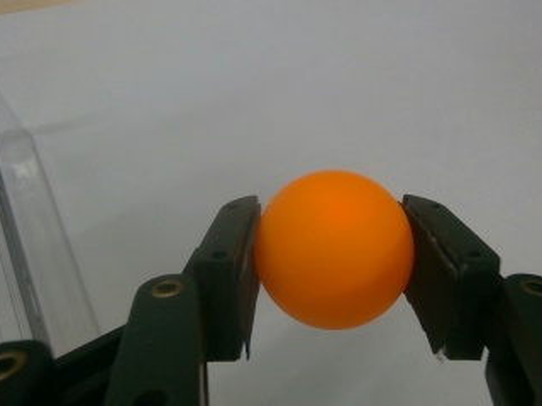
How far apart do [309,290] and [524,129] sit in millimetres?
288

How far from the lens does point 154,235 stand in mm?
201

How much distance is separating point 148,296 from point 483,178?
0.814ft

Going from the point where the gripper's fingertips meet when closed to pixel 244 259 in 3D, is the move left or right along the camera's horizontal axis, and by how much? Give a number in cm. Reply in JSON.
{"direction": "left", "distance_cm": 2.3}

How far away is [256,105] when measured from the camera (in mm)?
253

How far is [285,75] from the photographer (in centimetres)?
27.0

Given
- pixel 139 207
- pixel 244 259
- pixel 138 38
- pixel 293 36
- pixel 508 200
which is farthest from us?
pixel 293 36

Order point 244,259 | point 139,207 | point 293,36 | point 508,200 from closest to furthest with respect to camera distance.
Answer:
point 244,259, point 139,207, point 508,200, point 293,36

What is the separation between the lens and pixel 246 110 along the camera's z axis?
25.0 centimetres

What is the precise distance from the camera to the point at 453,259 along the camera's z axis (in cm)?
6.8

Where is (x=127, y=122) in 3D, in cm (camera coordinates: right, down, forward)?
(-8.8, -5.0, 23.4)

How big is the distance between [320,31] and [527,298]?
11.33 inches

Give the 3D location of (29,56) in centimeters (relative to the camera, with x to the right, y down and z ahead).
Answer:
(-15.8, -9.6, 25.0)

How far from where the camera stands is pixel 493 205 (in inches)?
9.25

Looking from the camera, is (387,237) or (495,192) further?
(495,192)

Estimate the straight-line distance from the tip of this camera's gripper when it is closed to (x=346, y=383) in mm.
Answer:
102

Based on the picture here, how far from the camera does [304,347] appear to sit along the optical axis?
0.592ft

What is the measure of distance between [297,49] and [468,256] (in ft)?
0.835

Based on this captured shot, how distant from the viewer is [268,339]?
0.181 metres

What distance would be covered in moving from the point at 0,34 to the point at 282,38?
193mm

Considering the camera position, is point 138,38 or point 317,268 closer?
point 317,268

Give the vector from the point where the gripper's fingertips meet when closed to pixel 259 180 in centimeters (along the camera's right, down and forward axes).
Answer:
(-2.3, -2.1, 11.2)

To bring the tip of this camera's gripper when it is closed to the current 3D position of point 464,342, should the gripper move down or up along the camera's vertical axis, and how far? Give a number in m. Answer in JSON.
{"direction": "down", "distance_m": 0.020}

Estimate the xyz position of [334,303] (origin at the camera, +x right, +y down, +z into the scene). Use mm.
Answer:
(13, 20, 72)

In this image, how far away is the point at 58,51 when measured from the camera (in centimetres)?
25.5

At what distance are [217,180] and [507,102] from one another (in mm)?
244

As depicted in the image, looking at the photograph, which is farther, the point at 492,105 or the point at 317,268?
the point at 492,105
